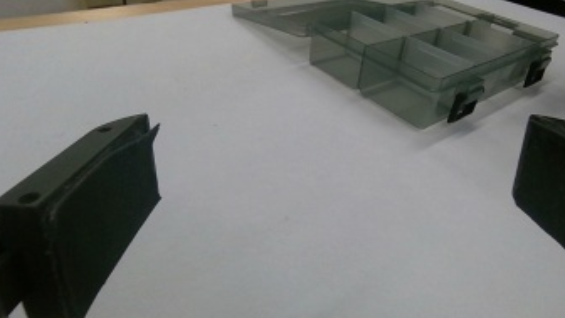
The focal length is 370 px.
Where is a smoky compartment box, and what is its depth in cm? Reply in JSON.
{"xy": [431, 54], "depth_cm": 28.2}
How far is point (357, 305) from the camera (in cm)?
15.0
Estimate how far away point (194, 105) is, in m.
0.261
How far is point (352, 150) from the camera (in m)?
0.235
